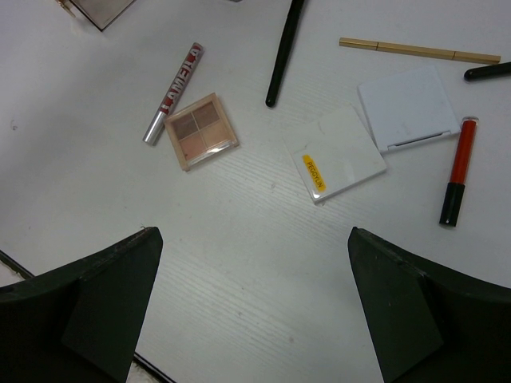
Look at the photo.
A vertical line starts at the photo's centre and slides sideways. To reach a side edge without ever crossing the silver tube, which way should it slide, left or right?
right
Which half of the frame is the worse place to drop a tool that must not touch the red pencil @ (459, 169), left or right?
right
Which side of the silver tube do I nudge, right or left, so it ends up farther from the middle of the image?
right
In image pixel coordinates, with x growing rightward, does the square palette have a larger x value than the red pencil @ (459, 169)?
no
If this photo were turned upside down, would the tan pencil @ (419, 49) show up to the left or right of the square palette?
left
If the robot turns its camera a little to the left, does the tan pencil @ (419, 49) move toward the middle of the view?
no
